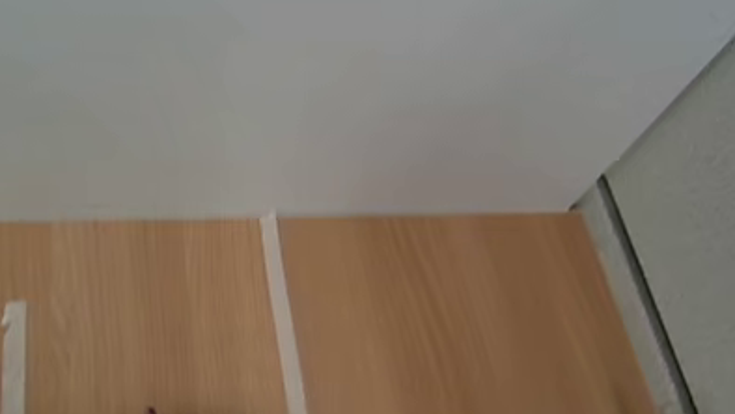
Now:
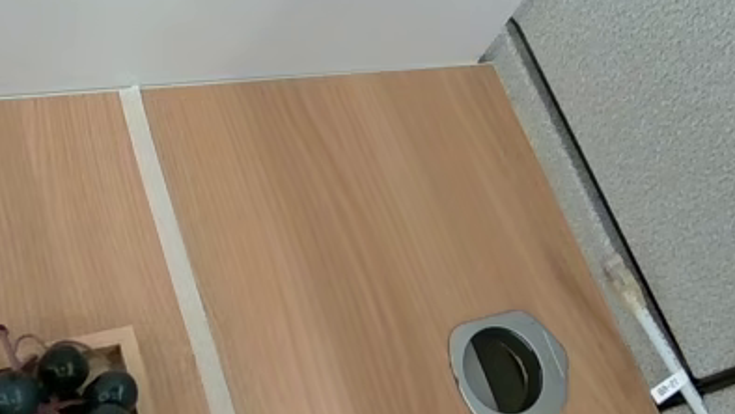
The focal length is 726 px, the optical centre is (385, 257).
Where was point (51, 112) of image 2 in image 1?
[205, 232]
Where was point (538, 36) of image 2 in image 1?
[623, 194]
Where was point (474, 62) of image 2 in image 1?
[565, 210]
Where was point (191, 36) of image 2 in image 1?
[324, 181]
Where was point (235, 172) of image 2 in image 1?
[346, 294]
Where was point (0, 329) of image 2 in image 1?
[150, 410]
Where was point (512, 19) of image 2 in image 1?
[602, 176]
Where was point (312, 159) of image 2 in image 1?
[412, 288]
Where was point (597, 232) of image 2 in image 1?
[663, 377]
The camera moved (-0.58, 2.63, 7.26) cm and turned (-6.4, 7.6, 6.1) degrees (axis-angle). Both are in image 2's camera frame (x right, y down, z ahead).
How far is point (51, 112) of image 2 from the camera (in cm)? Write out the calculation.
Match in image 1: (205, 232)
Lens distortion: small
With the camera's turn undone = (205, 232) rotated by (6.4, -7.6, -6.1) degrees = (90, 173)
Shift in y = 173 - 112 = 61 px
Pixels from centre = 173 - 257 = -84 px
Depth = (focal length * move down - pixels from centre * move ahead) / shift = (726 * 2.63 - (-84) * 7.26) / 61 = (1909.38 - (-609.84)) / 61 = 2519.22 / 61 = 41.3 cm
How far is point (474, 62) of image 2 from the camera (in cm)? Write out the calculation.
Match in image 1: (565, 210)
Lens distortion: small
With the camera's turn undone = (565, 210) rotated by (6.4, -7.6, -6.1) degrees = (457, 116)
Shift in y = 116 - 62 = 54 px
Pixels from centre = 116 - 257 = -141 px
Depth = (focal length * move down - pixels from centre * move ahead) / shift = (726 * 2.63 - (-141) * 7.26) / 54 = (1909.38 - (-1023.66)) / 54 = 2933.04 / 54 = 54.3 cm
